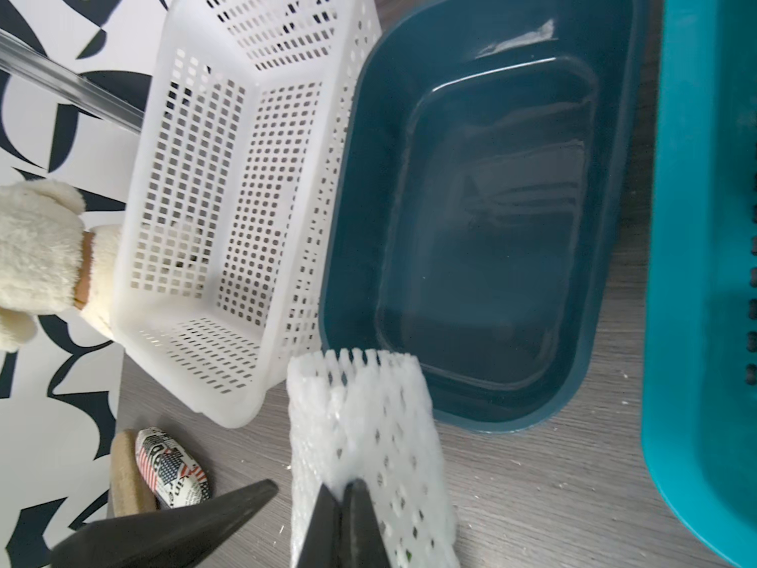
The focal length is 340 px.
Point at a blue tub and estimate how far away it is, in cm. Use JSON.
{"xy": [475, 208], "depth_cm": 25.5}
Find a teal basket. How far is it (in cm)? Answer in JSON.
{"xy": [733, 343], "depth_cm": 17.0}
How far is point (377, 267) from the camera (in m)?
0.28
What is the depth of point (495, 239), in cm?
24.4
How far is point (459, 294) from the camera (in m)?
0.26
